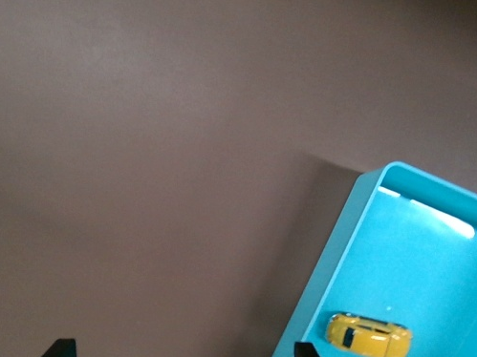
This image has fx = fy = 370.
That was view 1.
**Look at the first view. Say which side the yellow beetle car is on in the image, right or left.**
right

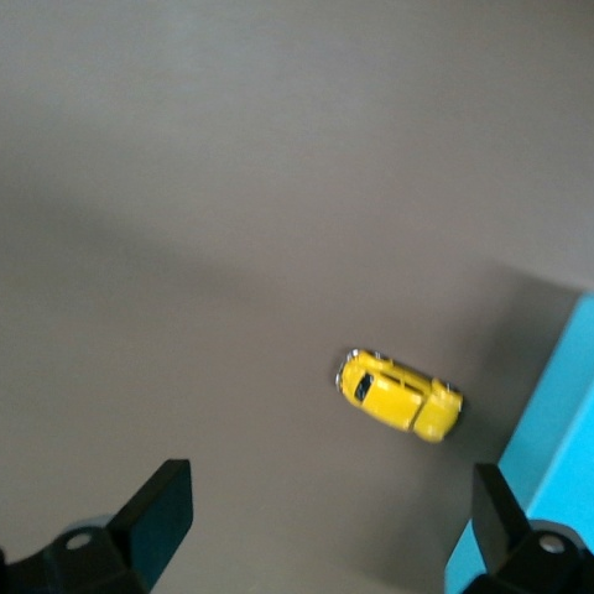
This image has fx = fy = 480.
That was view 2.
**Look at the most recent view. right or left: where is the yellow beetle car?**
right

